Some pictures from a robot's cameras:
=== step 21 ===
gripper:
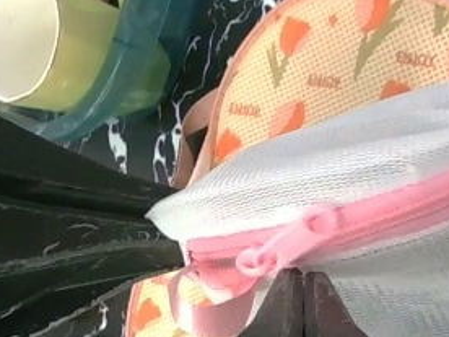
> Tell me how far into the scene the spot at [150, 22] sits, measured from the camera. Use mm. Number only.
412
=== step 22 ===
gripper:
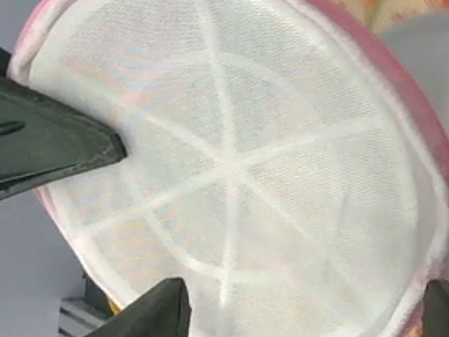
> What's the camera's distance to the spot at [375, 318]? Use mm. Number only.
200
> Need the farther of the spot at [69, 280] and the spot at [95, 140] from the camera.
spot at [69, 280]
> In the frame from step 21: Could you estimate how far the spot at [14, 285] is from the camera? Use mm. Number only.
180
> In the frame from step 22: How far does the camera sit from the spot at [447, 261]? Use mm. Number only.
184
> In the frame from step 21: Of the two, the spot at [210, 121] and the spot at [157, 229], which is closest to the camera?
spot at [157, 229]
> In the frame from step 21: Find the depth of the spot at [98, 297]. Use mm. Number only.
203
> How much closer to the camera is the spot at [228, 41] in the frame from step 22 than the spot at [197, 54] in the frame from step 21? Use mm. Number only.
289
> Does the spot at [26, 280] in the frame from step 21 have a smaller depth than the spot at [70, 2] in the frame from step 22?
yes
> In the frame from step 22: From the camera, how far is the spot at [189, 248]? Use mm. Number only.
242
